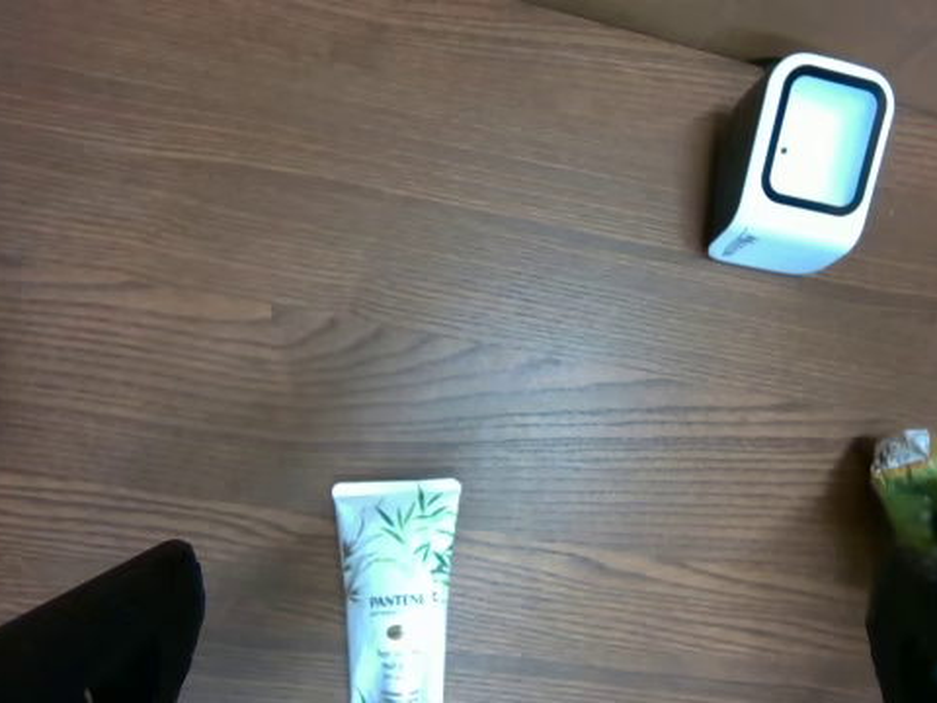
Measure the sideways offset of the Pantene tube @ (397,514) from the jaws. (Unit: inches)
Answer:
left: 3.1 inches
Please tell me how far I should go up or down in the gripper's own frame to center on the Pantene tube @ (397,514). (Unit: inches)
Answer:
down: 7.3 inches
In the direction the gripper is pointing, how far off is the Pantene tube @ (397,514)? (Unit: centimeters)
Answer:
23.1 centimeters
